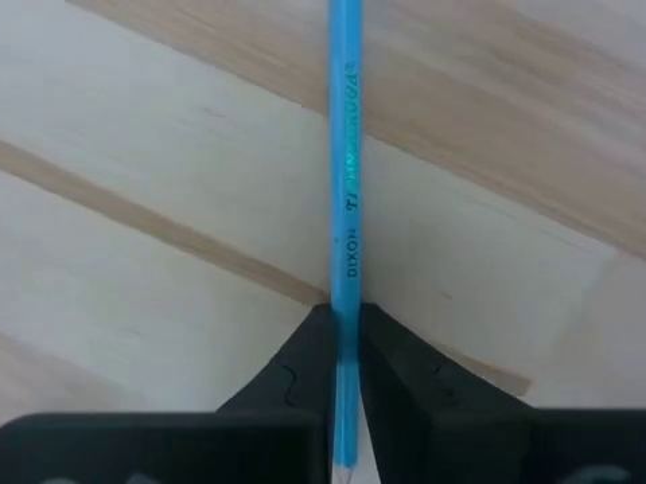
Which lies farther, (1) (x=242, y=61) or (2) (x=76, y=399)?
(2) (x=76, y=399)

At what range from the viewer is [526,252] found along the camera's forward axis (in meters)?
0.098

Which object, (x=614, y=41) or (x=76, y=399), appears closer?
(x=614, y=41)

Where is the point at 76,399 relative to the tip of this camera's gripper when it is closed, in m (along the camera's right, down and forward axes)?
(-0.070, 0.022, 0.001)

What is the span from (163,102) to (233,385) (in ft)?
0.225

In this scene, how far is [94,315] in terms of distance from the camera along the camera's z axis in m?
0.105

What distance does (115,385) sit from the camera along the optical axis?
109 mm

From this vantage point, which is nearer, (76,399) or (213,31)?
(213,31)

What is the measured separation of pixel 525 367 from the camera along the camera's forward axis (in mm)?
103

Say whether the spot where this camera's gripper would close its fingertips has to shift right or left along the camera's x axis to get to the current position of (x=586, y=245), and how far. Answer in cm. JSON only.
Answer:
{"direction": "right", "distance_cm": 5.2}

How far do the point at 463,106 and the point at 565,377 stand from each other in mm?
66

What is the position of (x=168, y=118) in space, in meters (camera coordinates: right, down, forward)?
(-0.034, -0.027, 0.095)

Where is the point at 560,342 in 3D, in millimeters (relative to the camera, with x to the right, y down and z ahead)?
(54, 23, 102)

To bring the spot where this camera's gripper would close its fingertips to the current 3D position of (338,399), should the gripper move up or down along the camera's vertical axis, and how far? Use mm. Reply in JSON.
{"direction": "down", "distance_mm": 18}

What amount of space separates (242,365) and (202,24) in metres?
0.077

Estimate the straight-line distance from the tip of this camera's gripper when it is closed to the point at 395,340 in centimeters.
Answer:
2.7

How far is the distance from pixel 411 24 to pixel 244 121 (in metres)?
0.039

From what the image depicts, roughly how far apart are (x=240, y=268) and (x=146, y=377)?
0.039 m

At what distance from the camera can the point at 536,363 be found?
0.103 m

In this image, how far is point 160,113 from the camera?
0.095m

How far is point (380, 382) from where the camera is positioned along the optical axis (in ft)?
0.269

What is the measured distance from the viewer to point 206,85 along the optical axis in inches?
3.66

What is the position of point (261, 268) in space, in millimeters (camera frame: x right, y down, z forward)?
(-14, 6, 99)

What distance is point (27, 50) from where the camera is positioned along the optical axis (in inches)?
3.67

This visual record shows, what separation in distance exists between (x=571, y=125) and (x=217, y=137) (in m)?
0.074
